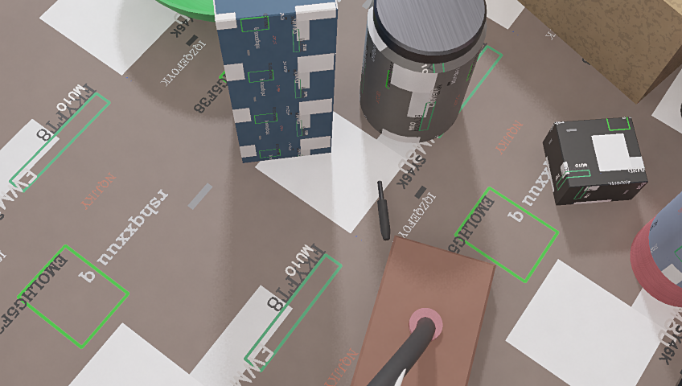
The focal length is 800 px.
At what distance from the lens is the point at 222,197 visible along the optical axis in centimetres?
66.6

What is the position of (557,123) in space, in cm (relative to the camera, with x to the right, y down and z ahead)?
(17.7, -5.7, 65.9)

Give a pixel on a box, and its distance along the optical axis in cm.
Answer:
(280,74), 55.6 cm

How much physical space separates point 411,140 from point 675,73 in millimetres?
255

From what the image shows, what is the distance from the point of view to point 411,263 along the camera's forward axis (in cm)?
62.1

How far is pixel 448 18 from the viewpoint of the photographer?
1.886ft

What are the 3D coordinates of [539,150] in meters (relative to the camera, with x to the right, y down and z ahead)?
(0.171, -0.036, 0.692)

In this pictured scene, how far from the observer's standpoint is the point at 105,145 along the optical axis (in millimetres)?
681

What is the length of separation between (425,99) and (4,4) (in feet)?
1.319

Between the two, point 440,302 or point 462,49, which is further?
point 440,302

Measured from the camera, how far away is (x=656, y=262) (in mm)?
612

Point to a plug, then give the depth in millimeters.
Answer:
[383, 214], 656 millimeters

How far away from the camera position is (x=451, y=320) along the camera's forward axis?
0.604 m

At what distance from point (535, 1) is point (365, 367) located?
1.215 feet

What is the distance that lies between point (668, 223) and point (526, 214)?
0.119m

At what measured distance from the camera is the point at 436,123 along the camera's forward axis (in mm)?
659

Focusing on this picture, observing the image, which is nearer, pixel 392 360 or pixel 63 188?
pixel 392 360

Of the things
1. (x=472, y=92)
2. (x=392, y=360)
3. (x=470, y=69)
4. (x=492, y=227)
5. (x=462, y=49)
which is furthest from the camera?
(x=472, y=92)

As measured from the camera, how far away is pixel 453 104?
0.642 m
